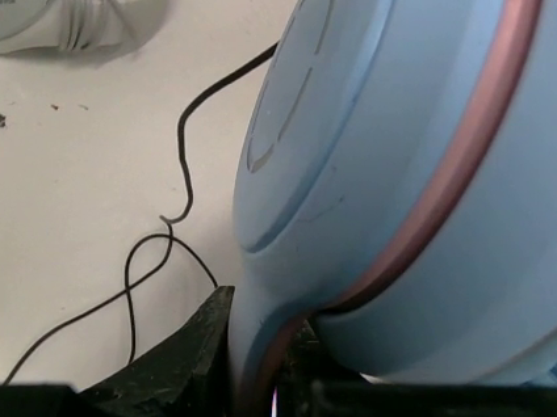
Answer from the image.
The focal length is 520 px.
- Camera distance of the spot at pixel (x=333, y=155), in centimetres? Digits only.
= 7.9
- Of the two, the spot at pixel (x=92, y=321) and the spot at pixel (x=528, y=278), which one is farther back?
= spot at pixel (x=92, y=321)
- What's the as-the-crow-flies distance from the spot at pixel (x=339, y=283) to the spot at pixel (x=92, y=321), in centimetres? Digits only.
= 29.2
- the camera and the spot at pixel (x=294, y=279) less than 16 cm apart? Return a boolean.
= true
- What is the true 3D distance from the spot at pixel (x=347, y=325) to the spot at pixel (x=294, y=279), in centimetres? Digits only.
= 1.2
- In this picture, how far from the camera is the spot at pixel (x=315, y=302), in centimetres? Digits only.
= 8.6
